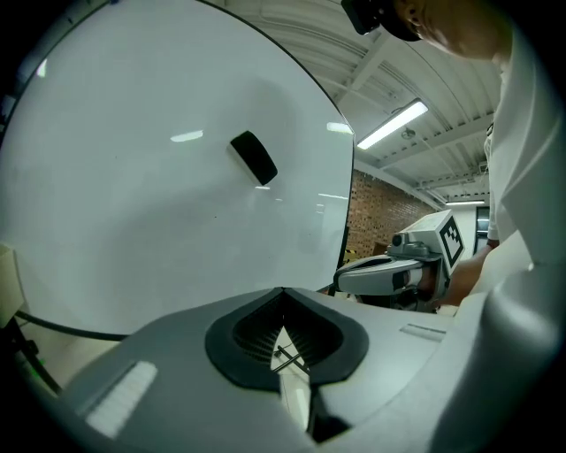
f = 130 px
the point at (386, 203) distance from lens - 3.03 m
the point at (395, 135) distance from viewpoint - 1.84 m
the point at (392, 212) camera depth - 3.08 m
